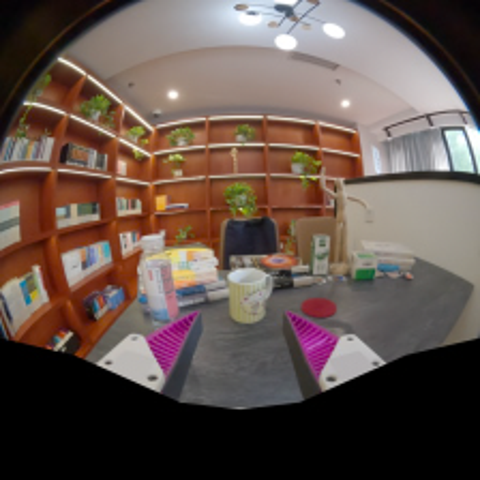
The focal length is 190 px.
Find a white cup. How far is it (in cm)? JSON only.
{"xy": [251, 288], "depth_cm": 35.0}
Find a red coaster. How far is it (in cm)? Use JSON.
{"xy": [313, 307], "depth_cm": 41.4}
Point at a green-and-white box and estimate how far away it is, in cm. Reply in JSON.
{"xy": [320, 243], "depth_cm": 50.0}
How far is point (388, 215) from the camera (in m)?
0.799
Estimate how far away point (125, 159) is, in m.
1.900
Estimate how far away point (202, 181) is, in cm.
251.8
